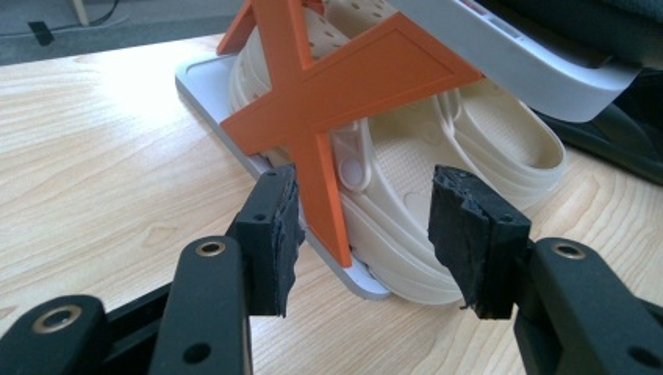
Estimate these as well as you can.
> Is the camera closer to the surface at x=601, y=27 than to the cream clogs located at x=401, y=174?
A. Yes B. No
A
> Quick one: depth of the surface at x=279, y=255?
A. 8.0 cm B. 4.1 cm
A
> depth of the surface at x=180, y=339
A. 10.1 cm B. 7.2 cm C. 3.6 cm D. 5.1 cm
D
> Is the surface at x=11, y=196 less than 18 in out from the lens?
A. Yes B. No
A
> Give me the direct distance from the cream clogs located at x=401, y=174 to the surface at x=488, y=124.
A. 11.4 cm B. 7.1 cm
A
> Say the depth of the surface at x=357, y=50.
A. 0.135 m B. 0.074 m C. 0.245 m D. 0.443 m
A
